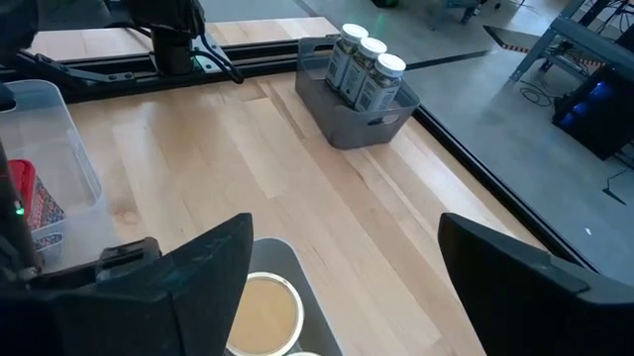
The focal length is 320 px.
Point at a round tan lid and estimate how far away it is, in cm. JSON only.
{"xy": [269, 315], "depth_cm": 21.6}
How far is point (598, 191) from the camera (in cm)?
212.5
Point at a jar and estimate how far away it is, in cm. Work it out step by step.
Location: (353, 33)
Opposite edges: (327, 82), (358, 25)
Span in the image = √((358 − 327)² + (82 − 25)²) = 65 px
Actual span ≈ 11.1 cm
Distance = focal length × actual span ÷ span in the image = 320 × 11.1 ÷ 65 = 54.6 cm
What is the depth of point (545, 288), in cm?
6.6
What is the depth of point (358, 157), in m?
0.506
